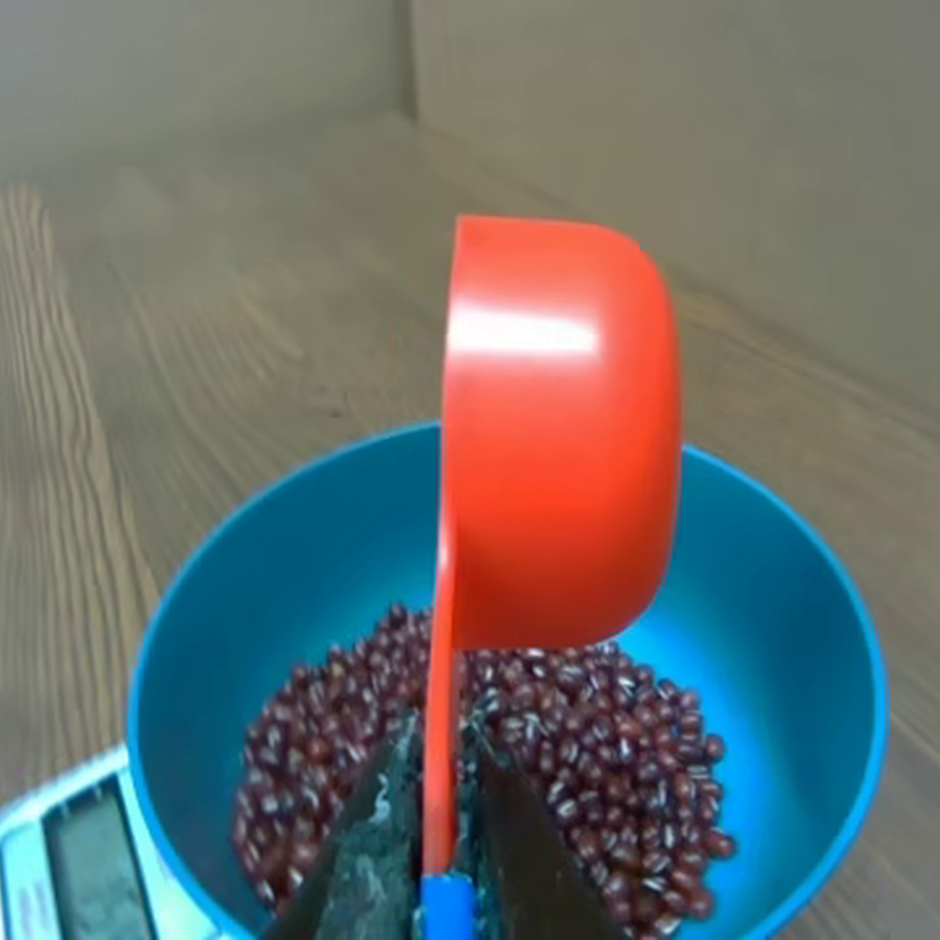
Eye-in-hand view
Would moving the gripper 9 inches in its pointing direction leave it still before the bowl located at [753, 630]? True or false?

false

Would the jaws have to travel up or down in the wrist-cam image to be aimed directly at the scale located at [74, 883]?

down

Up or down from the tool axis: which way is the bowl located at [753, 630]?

down

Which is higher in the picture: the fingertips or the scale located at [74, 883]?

the fingertips

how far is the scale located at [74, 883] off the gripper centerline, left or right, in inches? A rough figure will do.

left 4

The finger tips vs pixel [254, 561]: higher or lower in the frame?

lower

